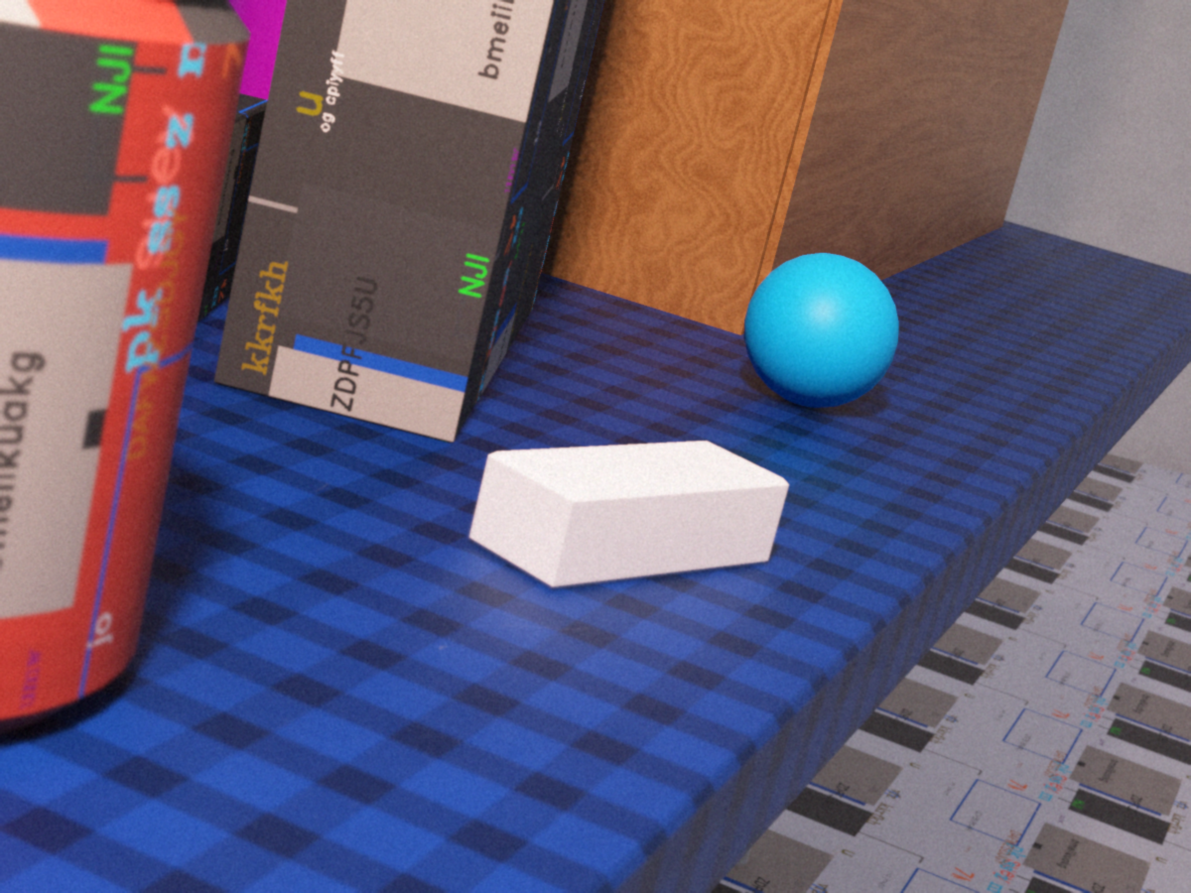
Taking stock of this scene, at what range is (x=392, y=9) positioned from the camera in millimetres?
455

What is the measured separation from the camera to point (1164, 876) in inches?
76.43

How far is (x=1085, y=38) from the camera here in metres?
3.504

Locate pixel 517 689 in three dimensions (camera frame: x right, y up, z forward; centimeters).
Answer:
(-1.4, -4.2, 34.9)

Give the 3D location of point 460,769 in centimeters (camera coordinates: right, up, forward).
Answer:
(-2.1, -5.0, 31.4)

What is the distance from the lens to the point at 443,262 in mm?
469

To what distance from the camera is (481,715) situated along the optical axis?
1.100 ft

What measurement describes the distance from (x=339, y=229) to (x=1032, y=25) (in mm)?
638

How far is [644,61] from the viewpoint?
677 mm

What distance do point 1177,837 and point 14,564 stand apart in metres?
1.927

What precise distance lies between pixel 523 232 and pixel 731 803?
0.222 meters

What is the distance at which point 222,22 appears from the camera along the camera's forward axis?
0.278 m

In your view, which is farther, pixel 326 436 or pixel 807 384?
pixel 807 384

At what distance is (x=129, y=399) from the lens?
0.280 m

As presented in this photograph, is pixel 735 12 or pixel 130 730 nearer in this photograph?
pixel 130 730

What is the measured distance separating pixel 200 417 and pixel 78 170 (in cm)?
19.9

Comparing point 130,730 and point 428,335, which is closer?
point 130,730
